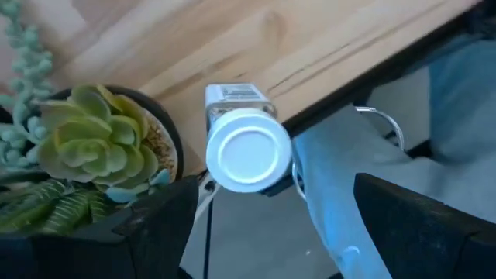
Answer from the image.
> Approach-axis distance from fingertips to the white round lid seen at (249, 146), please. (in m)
Along the tool axis, the white round lid seen at (249, 146) sits beyond the tool tip by 0.021 m.
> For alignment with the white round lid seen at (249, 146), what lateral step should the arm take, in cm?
The sideways correction needed to align the end effector with the white round lid seen at (249, 146) is 1.1 cm left.
